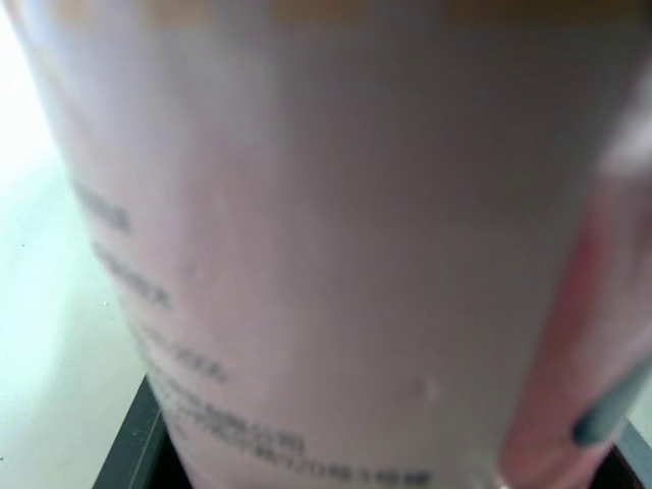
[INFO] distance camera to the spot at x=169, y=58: 12 cm
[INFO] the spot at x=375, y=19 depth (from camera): 10 cm
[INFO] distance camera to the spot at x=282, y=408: 9 cm
